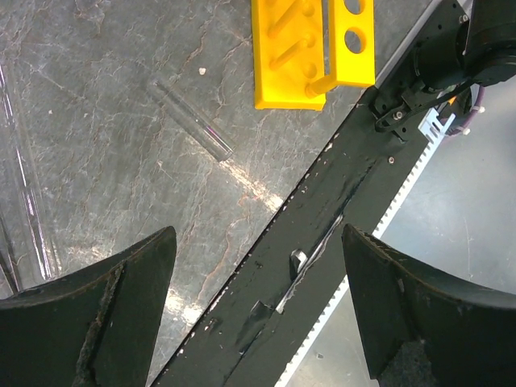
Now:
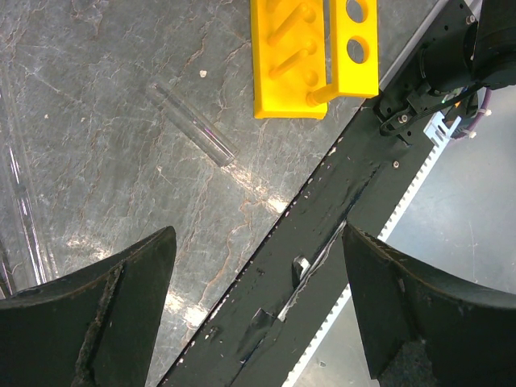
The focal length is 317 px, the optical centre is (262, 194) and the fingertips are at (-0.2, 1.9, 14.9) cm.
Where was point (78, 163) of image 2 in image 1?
[81, 157]
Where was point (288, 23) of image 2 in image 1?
[287, 16]
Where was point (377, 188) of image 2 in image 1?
[373, 183]
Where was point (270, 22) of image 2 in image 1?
[270, 16]
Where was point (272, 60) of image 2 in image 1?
[272, 51]
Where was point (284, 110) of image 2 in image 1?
[283, 100]
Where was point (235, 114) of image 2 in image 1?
[234, 110]
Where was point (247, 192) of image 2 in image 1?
[245, 186]
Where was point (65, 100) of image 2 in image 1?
[69, 96]
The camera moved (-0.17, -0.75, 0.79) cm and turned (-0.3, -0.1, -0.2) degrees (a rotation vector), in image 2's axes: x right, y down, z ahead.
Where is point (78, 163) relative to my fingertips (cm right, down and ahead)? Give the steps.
Same point in image 1: (81, 157)
Lens distortion: small
Corrected for the turn = (81, 157) rotated by (0.3, 0.1, 0.2) degrees = (82, 155)
Shift in y = 155 - 163 = -8 px, too small to triangulate
Estimated depth: about 26.3 cm
Right of the camera: about -15.5 cm
Down from the camera: about -2.7 cm
From the fingertips = (right, down, depth) - fingertips = (-15.5, -2.7, 26.3) - (-0.2, 1.9, 14.9) = (-15.3, -4.6, 11.4) cm
Between the fingers? no
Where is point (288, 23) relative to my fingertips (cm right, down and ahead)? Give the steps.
Same point in image 1: (287, 16)
Lens distortion: small
Corrected for the turn = (287, 16) rotated by (0.3, 0.1, 0.2) degrees = (288, 14)
Shift in y = 14 - 23 = -9 px, too small to triangulate
Estimated depth: about 27.1 cm
Right of the camera: about 2.2 cm
Down from the camera: about -14.8 cm
From the fingertips = (right, down, depth) - fingertips = (2.2, -14.8, 27.1) - (-0.2, 1.9, 14.9) = (2.4, -16.7, 12.2) cm
Between the fingers? no
